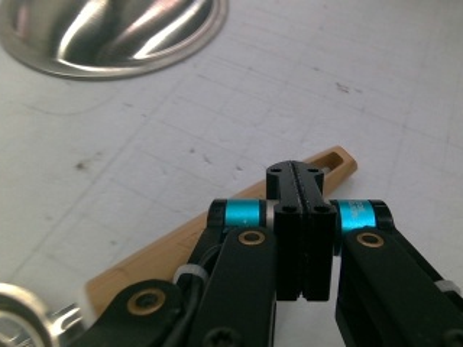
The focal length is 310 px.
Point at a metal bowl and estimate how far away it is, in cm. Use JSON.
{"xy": [80, 39], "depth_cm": 18.5}
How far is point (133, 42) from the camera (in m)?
0.188
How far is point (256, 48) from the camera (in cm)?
20.0
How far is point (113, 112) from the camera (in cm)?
16.4
